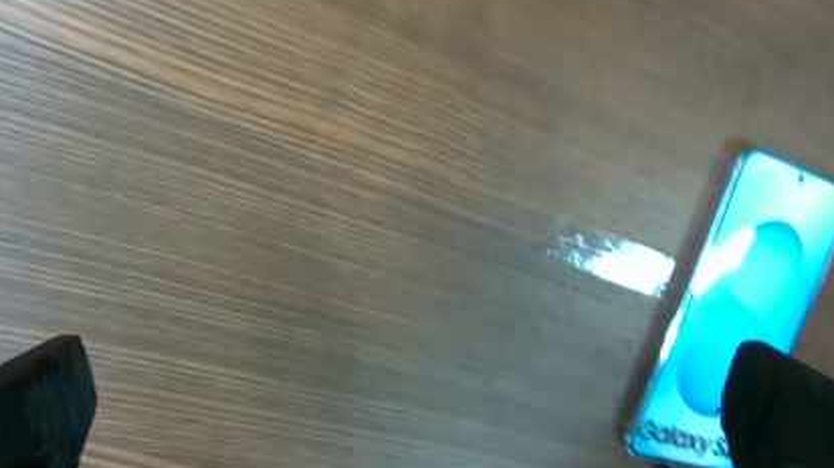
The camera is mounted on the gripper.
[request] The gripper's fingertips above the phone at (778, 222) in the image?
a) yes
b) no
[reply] b
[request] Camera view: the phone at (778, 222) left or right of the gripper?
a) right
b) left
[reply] a
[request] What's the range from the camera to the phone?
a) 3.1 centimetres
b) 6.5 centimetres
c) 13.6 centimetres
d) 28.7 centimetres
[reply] d
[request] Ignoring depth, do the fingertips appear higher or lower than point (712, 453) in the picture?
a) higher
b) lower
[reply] a
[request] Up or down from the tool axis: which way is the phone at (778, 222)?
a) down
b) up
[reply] a
